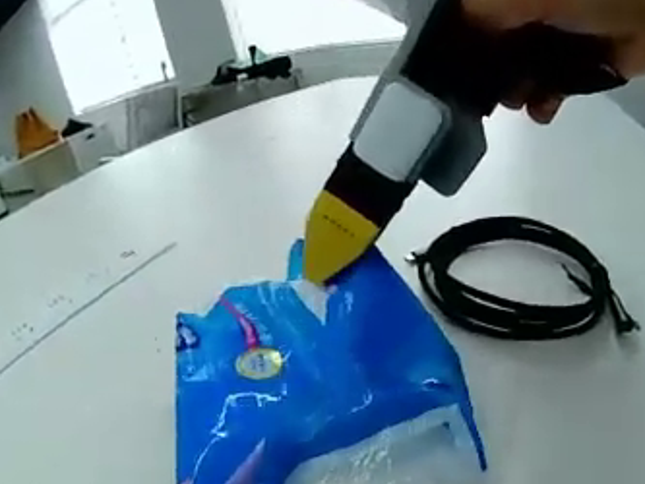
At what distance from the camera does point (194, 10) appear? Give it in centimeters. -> 266.5
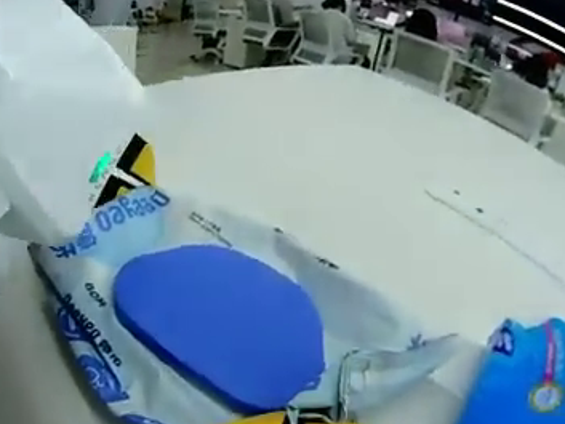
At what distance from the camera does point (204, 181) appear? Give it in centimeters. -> 28.3
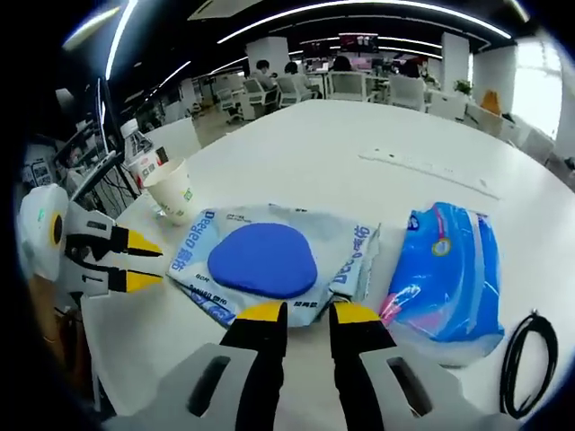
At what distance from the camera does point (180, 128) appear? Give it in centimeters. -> 136.0
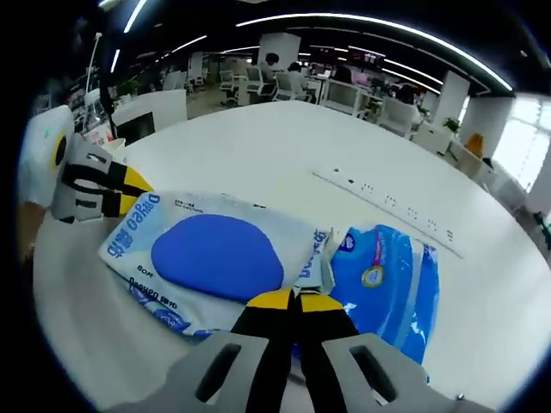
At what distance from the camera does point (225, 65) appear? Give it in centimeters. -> 378.0
